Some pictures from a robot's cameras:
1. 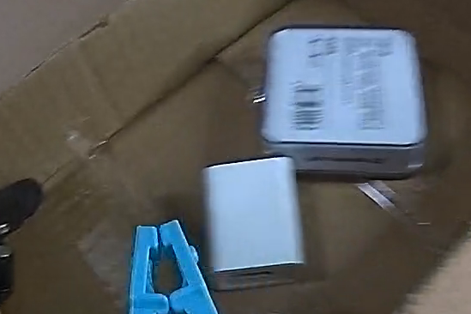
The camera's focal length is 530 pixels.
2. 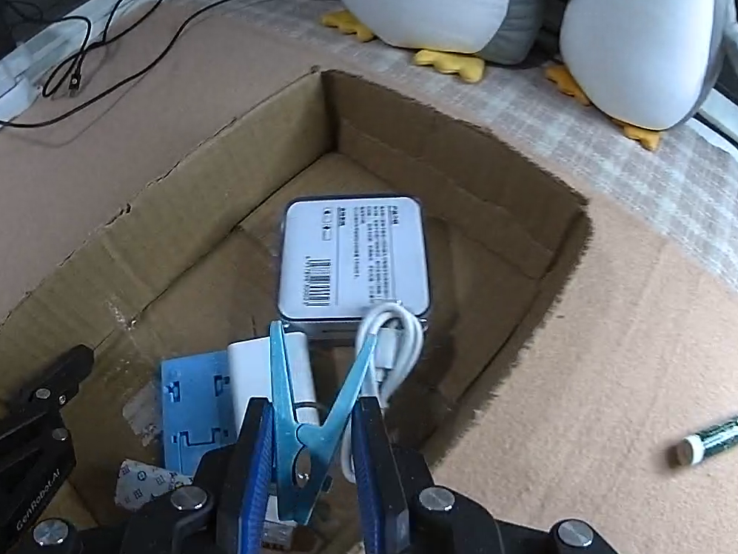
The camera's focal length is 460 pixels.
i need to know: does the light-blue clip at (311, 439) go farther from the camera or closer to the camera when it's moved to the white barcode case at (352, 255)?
Farther
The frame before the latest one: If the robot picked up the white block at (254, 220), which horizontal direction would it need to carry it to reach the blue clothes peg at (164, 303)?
Left
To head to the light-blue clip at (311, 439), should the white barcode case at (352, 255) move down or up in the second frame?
Down
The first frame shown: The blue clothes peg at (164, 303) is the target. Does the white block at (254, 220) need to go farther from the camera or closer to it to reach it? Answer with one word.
Closer
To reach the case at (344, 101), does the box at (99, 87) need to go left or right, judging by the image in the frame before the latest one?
Right
